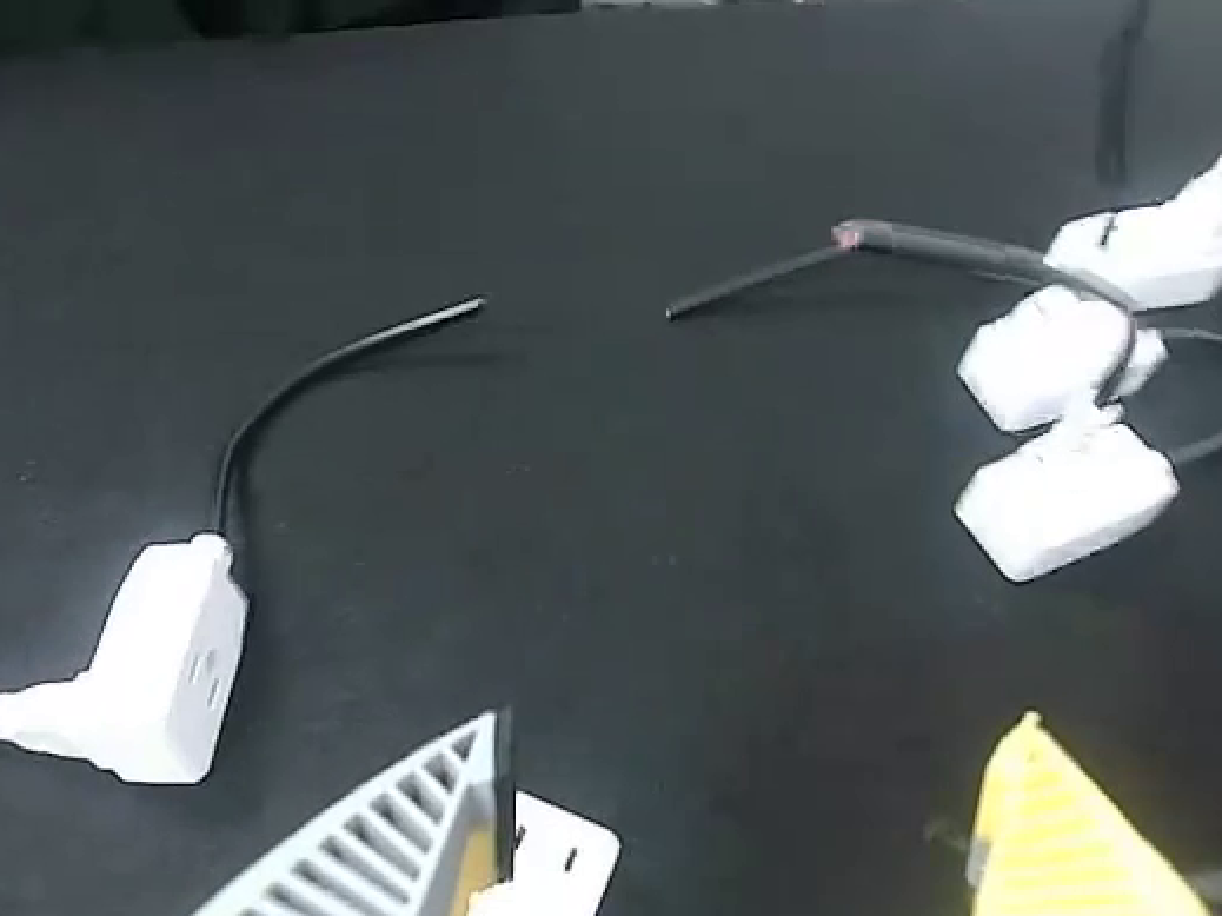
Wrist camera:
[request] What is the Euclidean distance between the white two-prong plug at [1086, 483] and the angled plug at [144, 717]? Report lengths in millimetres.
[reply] Going straight from the white two-prong plug at [1086, 483] to the angled plug at [144, 717] covers 239mm.
